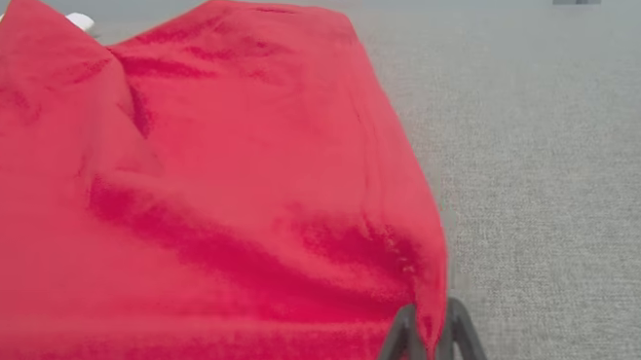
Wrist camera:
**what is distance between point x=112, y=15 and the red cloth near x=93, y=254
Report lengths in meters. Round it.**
0.67 meters

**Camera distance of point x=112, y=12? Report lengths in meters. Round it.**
0.77 meters

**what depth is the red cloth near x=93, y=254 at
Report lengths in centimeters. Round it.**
19 centimeters

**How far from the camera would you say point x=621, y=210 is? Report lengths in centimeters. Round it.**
17 centimeters

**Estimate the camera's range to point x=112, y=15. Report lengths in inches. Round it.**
31 inches

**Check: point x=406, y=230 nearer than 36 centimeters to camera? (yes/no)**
Yes

